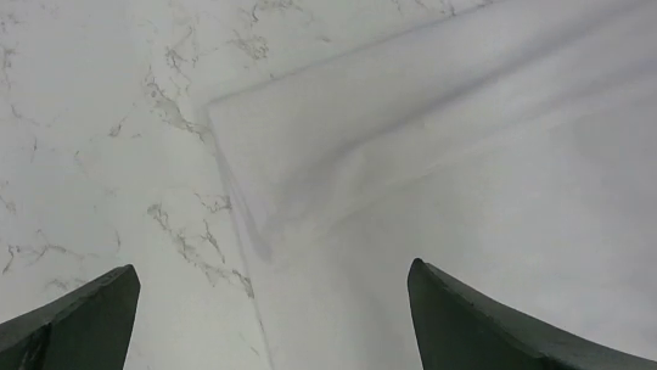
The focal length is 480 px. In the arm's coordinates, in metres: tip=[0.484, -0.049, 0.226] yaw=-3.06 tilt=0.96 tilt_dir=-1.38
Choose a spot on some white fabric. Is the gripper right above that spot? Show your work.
White fabric: at (481, 144)
Where the gripper would land: (318, 261)
Error right in the picture ≈ 0.120 m
Error up in the picture ≈ 0.084 m
Picture right, in the arm's axes = (cos(yaw), sin(yaw)) = (cos(-3.06), sin(-3.06)) = (-0.997, -0.082)
Picture up, in the arm's axes = (-sin(yaw), cos(yaw)) = (0.082, -0.997)
Move = error right × picture right + error up × picture up = 0.120 × (-0.997, -0.082) + 0.084 × (0.082, -0.997) = (-0.113, -0.094) m
Goal = tip + move = (0.484, -0.049) + (-0.113, -0.094) = (0.371, -0.143) m
Length of the move = √((-0.113)² + (-0.094)²) = 0.147 m
Lined up (within 0.02 m)? 0.147 ≥ 0.02, so no
